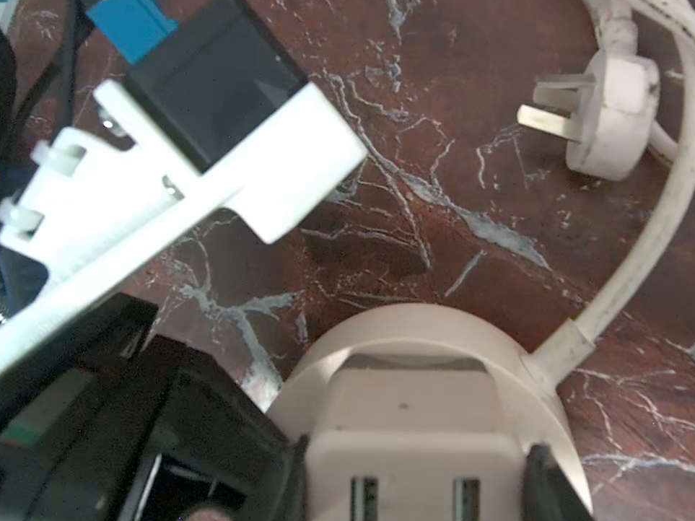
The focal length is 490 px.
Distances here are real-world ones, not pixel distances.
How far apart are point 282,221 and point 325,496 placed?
51 millimetres

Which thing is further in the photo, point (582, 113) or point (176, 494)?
point (582, 113)

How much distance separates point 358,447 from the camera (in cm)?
9.0

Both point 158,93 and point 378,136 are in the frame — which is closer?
point 158,93

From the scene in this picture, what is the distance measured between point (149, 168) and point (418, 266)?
4.15 inches

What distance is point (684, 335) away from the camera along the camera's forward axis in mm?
150

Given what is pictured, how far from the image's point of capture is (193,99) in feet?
0.334

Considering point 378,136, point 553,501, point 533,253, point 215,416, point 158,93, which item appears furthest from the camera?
point 378,136

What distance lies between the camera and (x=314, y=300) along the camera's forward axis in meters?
0.205

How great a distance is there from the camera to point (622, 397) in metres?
0.158

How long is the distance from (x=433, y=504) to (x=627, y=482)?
0.350 ft

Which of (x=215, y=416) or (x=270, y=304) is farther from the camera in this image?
(x=270, y=304)

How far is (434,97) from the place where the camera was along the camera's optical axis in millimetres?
186

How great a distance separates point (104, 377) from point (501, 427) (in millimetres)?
84

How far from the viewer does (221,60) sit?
102 millimetres

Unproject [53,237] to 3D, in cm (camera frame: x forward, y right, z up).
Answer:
(11.5, -6.3, 0.6)

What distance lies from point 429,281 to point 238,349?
0.087m

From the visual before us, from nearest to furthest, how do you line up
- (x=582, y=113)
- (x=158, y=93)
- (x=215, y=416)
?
(x=158, y=93) → (x=215, y=416) → (x=582, y=113)

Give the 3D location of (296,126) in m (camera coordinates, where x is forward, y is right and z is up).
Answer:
(0.105, -0.011, 0.027)

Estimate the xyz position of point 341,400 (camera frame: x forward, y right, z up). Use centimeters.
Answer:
(10.5, -0.1, -2.6)

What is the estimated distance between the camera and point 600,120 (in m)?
0.131

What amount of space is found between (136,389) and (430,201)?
0.114m

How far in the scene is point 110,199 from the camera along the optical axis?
113 mm
